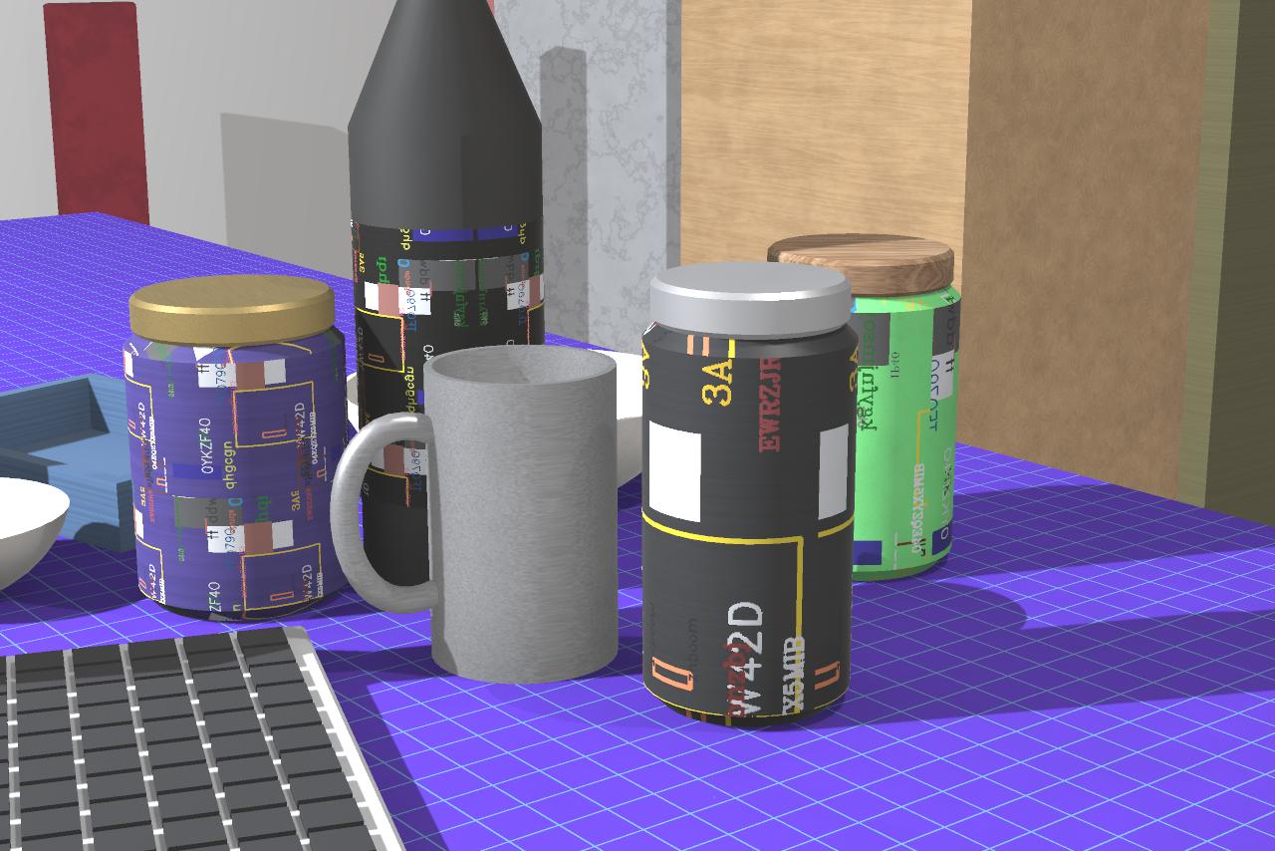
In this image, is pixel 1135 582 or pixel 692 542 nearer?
pixel 692 542

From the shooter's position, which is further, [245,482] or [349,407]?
[349,407]

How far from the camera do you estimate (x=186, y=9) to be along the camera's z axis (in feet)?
13.30

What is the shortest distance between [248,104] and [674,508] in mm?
3757

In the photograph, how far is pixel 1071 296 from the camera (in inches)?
96.17

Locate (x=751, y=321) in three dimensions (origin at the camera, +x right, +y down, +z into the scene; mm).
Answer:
(36, -33, 624)

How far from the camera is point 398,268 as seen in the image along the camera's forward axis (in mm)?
751

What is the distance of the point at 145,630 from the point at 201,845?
8.98 inches

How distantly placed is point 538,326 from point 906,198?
64.70 inches

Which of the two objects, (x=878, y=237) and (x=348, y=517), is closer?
(x=348, y=517)

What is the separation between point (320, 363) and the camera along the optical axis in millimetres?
754

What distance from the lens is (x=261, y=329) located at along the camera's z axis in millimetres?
737

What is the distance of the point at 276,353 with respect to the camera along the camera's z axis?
0.74 meters

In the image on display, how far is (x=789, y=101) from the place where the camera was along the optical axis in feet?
8.22

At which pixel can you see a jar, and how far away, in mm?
[235,443], 741 mm

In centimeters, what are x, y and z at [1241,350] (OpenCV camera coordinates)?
(65.1, -8.1, 211.6)

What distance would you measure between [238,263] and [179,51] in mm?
2615

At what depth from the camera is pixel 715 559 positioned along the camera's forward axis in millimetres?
642
